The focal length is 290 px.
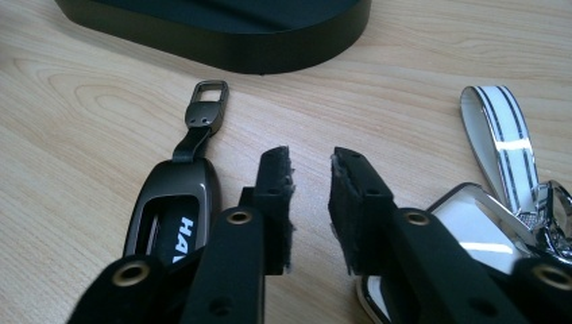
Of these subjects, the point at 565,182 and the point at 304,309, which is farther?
the point at 565,182

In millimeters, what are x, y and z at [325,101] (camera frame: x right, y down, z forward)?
(24, -36, 178)

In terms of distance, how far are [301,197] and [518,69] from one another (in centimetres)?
16.1

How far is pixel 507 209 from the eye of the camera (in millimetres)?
116

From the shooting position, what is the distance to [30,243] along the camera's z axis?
0.460 ft

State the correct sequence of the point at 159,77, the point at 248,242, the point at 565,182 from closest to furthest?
the point at 248,242
the point at 565,182
the point at 159,77

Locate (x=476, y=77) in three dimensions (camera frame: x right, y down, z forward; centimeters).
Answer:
(11.8, -5.2, 18.0)

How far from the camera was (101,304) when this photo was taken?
1.99 inches

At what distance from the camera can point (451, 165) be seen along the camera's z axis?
148mm

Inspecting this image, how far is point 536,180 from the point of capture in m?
0.126

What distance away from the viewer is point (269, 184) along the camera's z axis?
0.263 ft

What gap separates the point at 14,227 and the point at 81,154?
4.7cm

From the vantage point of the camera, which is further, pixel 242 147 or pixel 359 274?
pixel 242 147

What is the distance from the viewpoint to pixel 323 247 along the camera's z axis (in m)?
0.129

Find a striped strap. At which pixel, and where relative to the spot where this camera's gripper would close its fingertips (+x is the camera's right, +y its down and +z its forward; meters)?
[503,135], offset (0.091, -0.019, 0.021)

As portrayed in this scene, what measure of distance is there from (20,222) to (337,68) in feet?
0.647

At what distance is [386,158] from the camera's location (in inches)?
6.01

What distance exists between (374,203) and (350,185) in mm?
11
